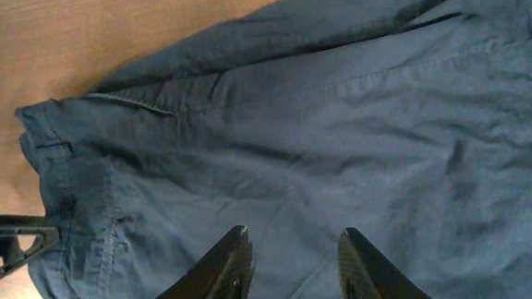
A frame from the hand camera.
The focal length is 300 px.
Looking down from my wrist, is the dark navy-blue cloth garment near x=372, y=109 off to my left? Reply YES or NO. NO
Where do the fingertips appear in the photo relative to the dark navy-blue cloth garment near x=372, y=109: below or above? The fingertips appear below the dark navy-blue cloth garment near x=372, y=109 in the photo.
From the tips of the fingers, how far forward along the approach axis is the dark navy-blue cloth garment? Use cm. The dark navy-blue cloth garment lies ahead of the gripper tips, along the gripper axis, by 15.3 centimetres.
